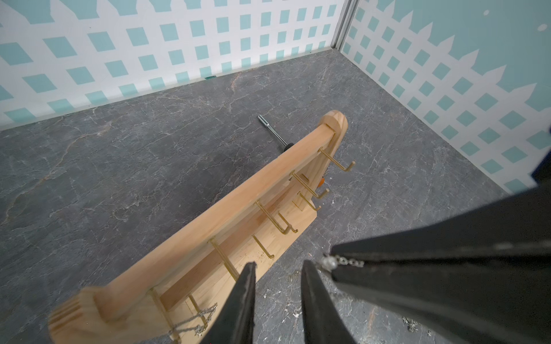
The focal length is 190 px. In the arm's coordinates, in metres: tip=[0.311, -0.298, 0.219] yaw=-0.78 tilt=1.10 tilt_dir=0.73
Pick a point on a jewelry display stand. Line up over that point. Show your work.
Jewelry display stand: at (238, 190)
Where the gripper would land: (259, 300)
Error right in the picture ≈ -0.028 m
Error up in the picture ≈ 0.057 m
Picture right, in the arm's axes = (cos(yaw), sin(yaw)) = (cos(-0.78), sin(-0.78)) = (0.711, -0.703)
Picture up, in the arm's axes = (-sin(yaw), cos(yaw)) = (0.703, 0.711)
Move = error right · picture right + error up · picture up = -0.028 · (0.711, -0.703) + 0.057 · (0.703, 0.711) = (0.020, 0.060) m
Target = tip + move = (0.311, -0.298) + (0.020, 0.060) = (0.331, -0.238) m
Length of the move = √(0.020² + 0.060²) = 0.063 m
Lined up already (within 0.02 m)? 0.063 ≥ 0.02, so no
